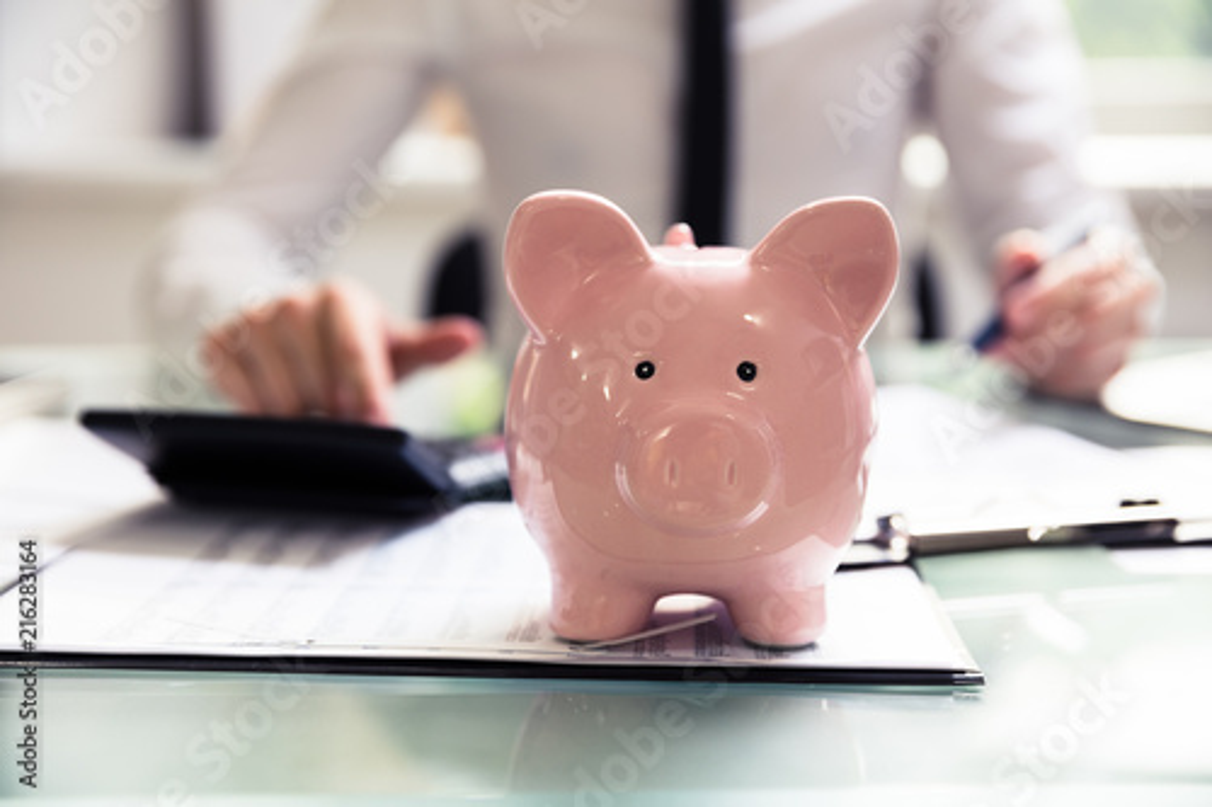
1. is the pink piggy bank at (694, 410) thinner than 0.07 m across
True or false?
false
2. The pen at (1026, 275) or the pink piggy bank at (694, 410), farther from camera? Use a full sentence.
Of the pen at (1026, 275) and the pink piggy bank at (694, 410), the one sitting further away is the pen.
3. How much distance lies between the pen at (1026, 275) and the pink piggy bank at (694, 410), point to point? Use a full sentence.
The 3D distance between the pen at (1026, 275) and the pink piggy bank at (694, 410) comes to 46.1 cm.
